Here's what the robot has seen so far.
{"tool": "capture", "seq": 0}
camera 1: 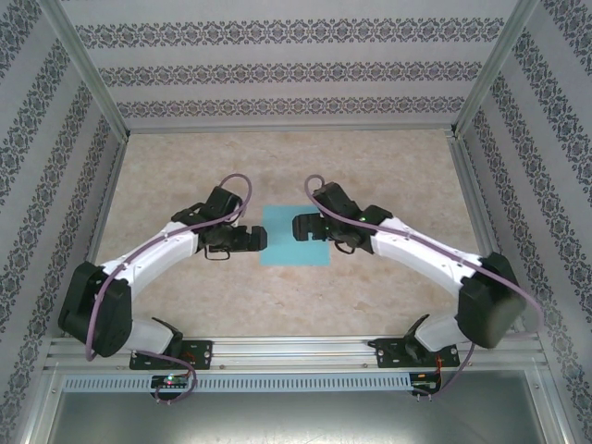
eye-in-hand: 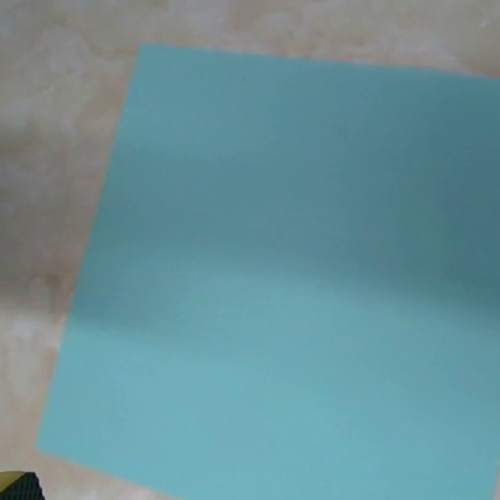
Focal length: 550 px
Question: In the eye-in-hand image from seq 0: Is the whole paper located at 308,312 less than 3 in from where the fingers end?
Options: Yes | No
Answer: No

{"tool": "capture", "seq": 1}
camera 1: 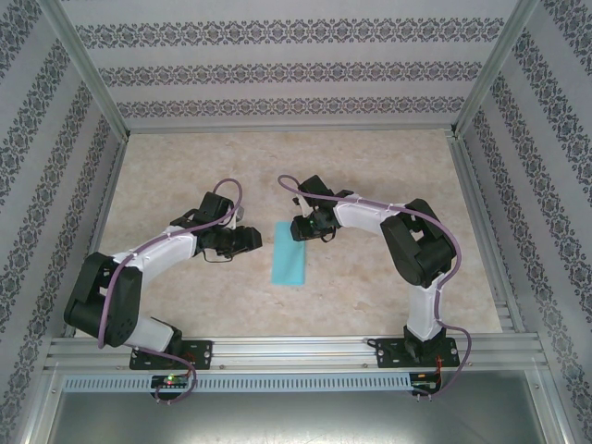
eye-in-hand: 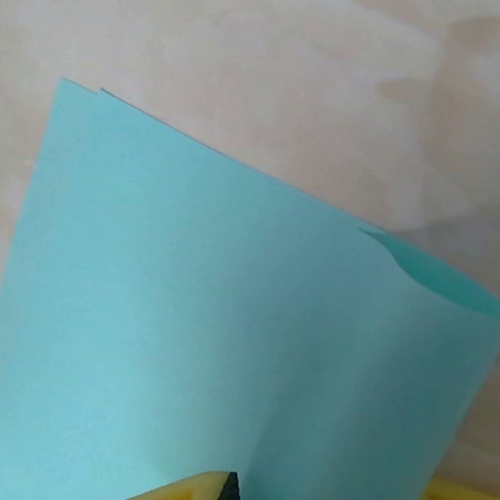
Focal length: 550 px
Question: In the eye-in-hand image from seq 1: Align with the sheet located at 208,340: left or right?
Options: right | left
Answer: left

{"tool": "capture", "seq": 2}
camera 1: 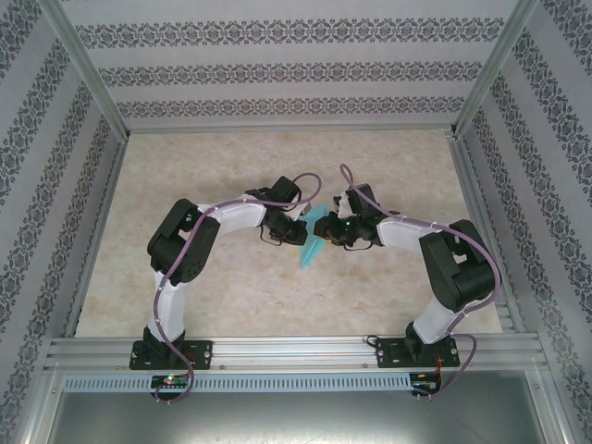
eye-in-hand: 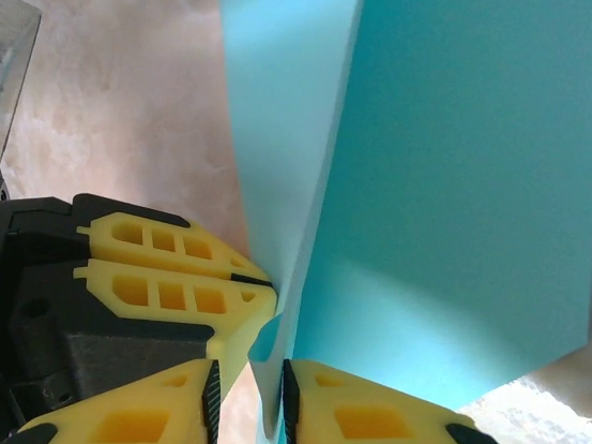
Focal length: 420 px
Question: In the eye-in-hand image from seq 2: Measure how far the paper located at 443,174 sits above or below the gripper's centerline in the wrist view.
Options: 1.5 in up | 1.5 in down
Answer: 1.5 in up

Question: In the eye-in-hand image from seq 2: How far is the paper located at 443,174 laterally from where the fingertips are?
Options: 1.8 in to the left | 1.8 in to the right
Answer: 1.8 in to the right

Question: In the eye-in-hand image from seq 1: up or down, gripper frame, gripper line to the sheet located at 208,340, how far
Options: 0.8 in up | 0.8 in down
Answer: 0.8 in up

